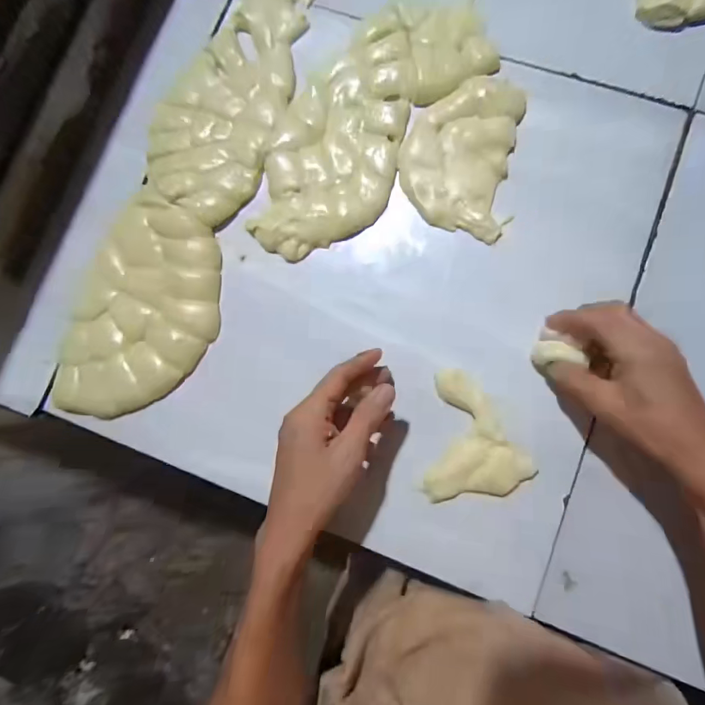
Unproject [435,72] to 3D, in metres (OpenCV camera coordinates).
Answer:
(0.085, -0.283, 0.394)

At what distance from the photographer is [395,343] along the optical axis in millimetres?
454

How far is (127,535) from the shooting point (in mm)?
906

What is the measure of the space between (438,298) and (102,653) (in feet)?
2.136

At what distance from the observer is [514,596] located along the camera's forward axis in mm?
376

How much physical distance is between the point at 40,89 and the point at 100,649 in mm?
685

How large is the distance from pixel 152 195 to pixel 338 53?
0.240 metres

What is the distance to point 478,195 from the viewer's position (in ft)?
1.260

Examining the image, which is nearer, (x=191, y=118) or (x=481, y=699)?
(x=481, y=699)

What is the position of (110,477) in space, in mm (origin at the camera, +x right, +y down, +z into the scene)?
(-484, 249, 944)

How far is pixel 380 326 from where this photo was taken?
1.476 feet

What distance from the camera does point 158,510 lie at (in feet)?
3.164

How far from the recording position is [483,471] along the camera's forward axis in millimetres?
362

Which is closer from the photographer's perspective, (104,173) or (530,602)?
(530,602)

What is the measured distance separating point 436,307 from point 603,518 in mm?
256

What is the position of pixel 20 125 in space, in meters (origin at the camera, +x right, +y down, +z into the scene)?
(-0.295, -0.207, 0.398)

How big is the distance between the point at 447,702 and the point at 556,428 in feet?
0.811

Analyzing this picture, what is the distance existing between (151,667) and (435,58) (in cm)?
85.0

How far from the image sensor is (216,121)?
1.420 feet

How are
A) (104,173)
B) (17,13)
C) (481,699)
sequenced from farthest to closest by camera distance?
(104,173)
(17,13)
(481,699)

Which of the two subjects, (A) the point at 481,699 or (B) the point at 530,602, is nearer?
(A) the point at 481,699

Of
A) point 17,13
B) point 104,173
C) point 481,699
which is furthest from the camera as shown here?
point 104,173

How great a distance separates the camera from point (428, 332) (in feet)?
1.497
